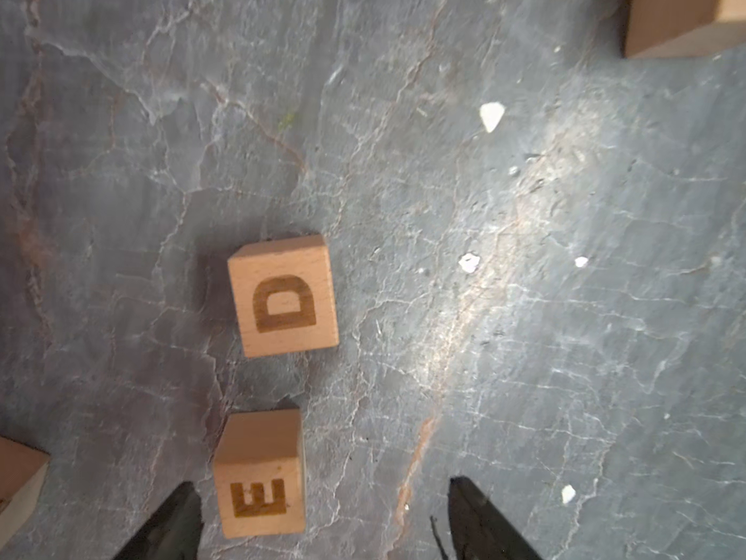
If every pixel's x were replaced by width minus x, which side would the light-wood letter block at (259, 453) land on, right or left?
Answer:
right
After a horizontal flip (left swapped with right), which half of the image would the light-wood letter block at (259, 453) be in, right or left?
Answer:
right
